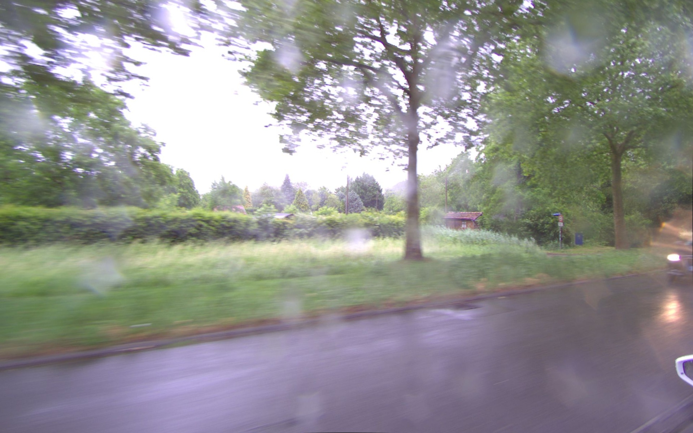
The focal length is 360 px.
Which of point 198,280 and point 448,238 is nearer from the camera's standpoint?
point 198,280

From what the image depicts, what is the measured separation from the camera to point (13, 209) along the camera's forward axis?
54.1 feet

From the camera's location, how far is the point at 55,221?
56.5 ft

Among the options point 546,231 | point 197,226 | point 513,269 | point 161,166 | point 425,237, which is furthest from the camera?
point 546,231

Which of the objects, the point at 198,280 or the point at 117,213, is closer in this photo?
the point at 198,280

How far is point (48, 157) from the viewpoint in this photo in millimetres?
19122

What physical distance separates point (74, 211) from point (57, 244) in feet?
6.42

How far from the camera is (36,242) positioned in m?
16.9

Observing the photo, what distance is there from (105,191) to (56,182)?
2.39 meters

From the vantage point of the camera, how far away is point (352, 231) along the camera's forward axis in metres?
29.1

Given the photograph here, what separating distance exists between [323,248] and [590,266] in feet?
46.1

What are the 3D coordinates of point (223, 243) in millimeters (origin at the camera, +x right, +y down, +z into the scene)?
(-7803, 1438, 22129)

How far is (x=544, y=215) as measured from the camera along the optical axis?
108 feet

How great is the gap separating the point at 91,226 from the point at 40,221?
2.00 metres

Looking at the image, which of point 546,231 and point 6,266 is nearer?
point 6,266

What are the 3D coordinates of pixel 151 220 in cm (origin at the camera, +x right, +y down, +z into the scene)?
(-1078, 7, 1932)

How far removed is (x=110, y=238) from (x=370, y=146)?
46.8ft

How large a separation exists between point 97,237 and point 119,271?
243 inches

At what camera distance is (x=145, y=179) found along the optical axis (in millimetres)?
22896

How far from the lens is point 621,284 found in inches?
338

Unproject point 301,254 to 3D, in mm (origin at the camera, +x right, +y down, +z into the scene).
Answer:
(-2498, 1778, 18774)

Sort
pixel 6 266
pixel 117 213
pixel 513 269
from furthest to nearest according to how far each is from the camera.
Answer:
1. pixel 117 213
2. pixel 6 266
3. pixel 513 269

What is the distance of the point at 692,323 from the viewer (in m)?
9.53
